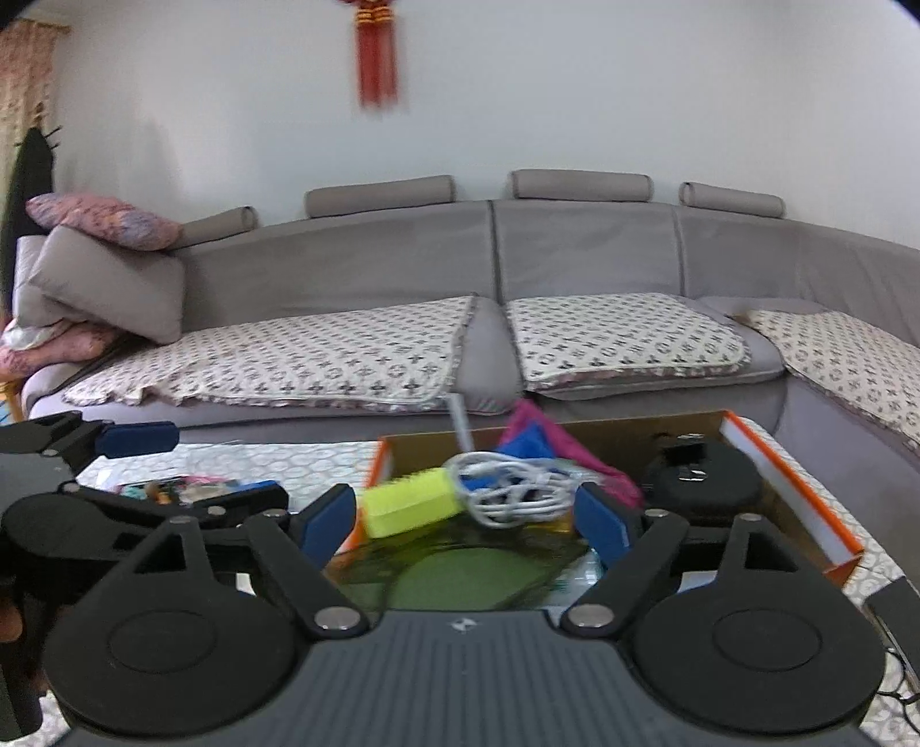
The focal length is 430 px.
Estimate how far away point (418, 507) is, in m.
0.230
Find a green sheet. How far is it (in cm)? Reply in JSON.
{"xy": [460, 574], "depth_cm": 19.8}
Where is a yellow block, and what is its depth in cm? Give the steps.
Pixel: (411, 500)
Edges: (399, 478), (415, 529)
Size in the image = √((415 − 399)² + (529 − 478)²) = 53 px
Actual size ≈ 3.1 cm
Distance from the camera = focal length × actual size ÷ size in the image = 430 × 3.1 ÷ 53 = 25.2 cm
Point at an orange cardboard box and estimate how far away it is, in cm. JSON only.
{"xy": [793, 477], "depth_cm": 23.2}
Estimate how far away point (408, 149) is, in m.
1.428
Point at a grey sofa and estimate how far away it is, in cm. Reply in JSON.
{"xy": [489, 269], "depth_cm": 151.7}
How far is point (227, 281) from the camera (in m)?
1.483
